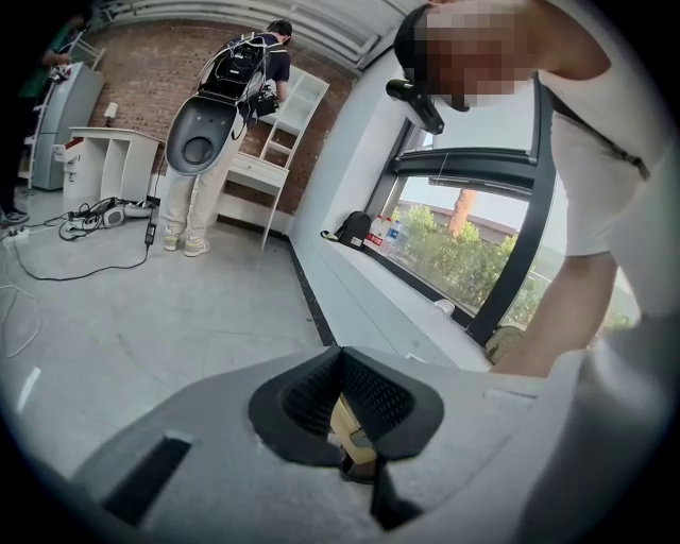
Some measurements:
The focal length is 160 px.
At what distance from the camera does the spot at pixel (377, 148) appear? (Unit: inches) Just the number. 35.9
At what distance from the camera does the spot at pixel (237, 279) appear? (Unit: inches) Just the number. 33.0
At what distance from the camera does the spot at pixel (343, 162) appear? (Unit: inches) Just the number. 38.7
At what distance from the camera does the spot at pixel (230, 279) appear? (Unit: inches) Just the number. 31.7
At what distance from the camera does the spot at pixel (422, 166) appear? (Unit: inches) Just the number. 30.4
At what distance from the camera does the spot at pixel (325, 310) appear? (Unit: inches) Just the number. 29.3
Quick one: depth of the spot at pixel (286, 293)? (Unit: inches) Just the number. 37.1
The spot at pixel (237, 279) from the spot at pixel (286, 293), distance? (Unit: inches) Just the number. 11.9
